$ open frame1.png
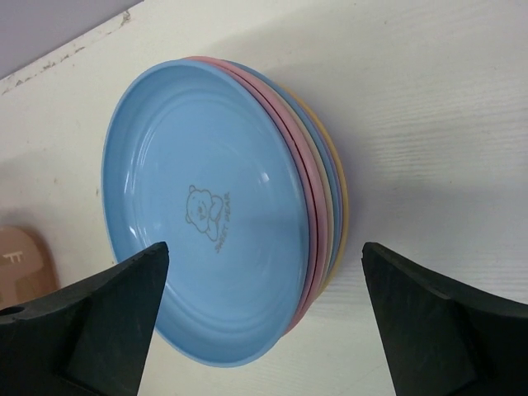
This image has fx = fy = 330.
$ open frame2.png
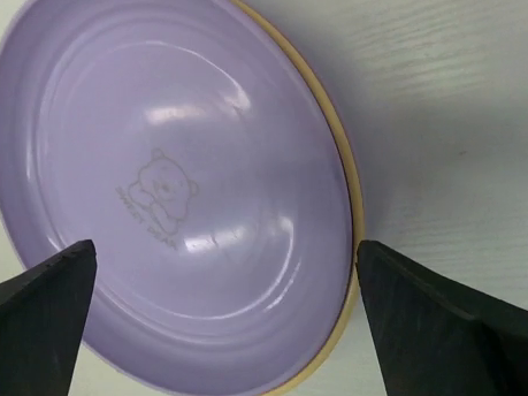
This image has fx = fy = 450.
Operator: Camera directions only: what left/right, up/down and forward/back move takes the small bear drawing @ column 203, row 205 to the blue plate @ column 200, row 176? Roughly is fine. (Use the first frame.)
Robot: Left by 0 centimeters, up by 2 centimeters and back by 0 centimeters
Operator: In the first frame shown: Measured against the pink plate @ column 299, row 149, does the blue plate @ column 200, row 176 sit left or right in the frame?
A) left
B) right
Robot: A
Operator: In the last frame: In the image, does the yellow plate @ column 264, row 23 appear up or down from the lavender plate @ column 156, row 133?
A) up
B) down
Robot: A
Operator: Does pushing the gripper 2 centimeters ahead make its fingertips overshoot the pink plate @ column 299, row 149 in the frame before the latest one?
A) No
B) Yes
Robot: A
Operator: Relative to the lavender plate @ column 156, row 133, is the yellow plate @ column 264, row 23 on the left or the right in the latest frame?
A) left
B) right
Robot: B
